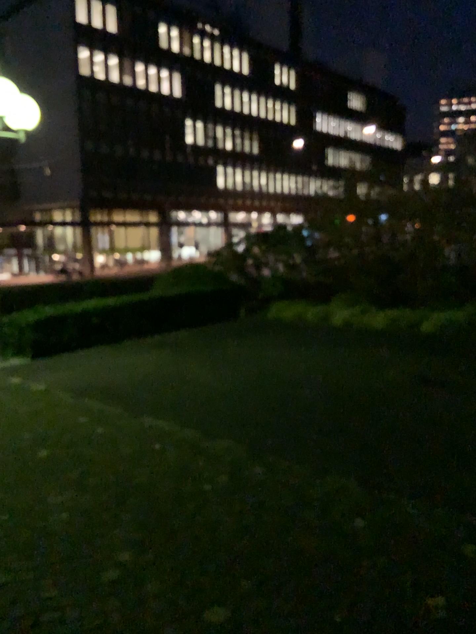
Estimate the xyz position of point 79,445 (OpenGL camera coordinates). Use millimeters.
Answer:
(-1237, -1066, -4223)

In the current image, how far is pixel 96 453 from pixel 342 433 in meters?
1.93

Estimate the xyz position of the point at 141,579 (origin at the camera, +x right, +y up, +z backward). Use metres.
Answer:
(-0.45, -1.26, -2.51)

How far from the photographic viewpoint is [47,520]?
307cm

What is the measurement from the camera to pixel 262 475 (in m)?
3.58

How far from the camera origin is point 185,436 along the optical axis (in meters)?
4.39

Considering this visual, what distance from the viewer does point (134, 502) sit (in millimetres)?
3258

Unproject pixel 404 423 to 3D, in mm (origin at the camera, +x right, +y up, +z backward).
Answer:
(1398, -950, -4504)

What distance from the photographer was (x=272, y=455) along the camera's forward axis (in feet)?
12.9

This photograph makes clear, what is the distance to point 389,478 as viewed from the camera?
138 inches

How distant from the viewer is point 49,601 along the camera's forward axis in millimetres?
2377

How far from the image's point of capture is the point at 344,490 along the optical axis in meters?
3.33

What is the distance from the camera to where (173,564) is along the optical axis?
8.57 feet

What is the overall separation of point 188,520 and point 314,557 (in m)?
0.76
